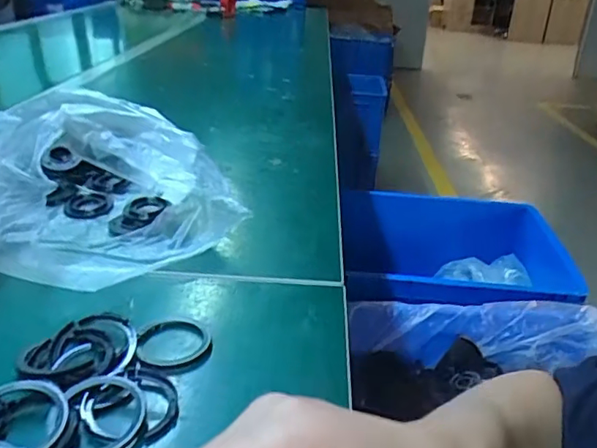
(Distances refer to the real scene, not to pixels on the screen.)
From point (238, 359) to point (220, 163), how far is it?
0.333m

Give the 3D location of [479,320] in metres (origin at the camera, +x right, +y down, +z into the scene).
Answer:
(0.309, 0.166, 0.909)

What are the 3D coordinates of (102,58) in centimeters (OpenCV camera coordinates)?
(-82.7, -70.3, 234.9)

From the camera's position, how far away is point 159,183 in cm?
48.2

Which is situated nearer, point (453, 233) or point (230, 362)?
point (230, 362)

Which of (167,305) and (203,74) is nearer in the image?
(167,305)

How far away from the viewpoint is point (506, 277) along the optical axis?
1.264 metres

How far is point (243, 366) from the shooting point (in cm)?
35.2

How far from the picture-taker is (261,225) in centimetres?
50.1

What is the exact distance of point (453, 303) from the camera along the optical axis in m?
0.934

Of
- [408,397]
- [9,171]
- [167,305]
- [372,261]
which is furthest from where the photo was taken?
[372,261]

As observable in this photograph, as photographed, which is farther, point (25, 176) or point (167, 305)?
point (25, 176)

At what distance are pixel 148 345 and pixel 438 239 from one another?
1077mm

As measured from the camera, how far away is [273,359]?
36.1cm

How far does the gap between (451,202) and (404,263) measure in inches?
7.89

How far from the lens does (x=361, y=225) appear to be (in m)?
1.254

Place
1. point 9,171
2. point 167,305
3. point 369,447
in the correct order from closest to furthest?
point 369,447
point 167,305
point 9,171

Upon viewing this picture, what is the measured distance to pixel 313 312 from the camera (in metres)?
0.404

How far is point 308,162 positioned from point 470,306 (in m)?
0.442

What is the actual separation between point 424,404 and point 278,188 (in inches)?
18.65

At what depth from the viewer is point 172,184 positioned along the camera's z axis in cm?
48.4

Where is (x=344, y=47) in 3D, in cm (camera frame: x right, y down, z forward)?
(16.7, -63.2, 193.7)
